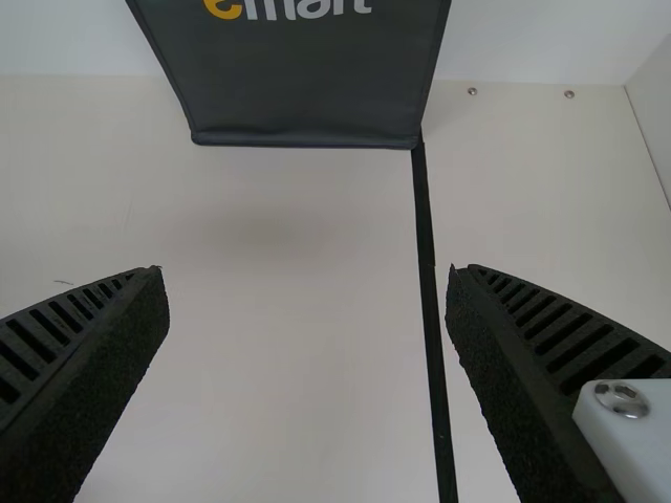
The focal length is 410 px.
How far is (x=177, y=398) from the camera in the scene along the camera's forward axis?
0.409m

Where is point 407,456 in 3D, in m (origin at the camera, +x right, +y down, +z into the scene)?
(0.067, 0.195, 0.389)

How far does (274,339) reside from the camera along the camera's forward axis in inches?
17.12

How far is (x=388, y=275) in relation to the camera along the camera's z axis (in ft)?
1.533

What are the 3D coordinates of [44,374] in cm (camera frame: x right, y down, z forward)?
(-5.1, 2.2, 7.1)

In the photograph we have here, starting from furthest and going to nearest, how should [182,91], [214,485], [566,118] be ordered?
1. [566,118]
2. [182,91]
3. [214,485]

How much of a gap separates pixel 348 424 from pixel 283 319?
4.97 inches

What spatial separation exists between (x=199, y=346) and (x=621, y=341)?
16.29 inches

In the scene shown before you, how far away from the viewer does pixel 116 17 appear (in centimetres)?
51.7

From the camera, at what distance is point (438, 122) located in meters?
0.562

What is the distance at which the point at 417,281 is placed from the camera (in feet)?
1.524

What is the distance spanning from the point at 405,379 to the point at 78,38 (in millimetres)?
599

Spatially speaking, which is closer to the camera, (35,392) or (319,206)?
(35,392)

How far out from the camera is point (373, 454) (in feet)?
1.279

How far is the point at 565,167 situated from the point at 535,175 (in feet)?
0.149

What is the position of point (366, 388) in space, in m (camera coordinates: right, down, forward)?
(0.030, 0.138, 0.415)

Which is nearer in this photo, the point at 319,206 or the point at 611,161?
the point at 319,206

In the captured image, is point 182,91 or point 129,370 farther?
point 182,91

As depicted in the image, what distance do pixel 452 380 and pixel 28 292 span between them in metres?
0.471

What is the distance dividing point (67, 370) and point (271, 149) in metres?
0.492

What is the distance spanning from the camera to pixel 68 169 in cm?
52.4

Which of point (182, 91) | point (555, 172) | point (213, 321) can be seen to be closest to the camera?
point (213, 321)

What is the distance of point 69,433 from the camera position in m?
0.071
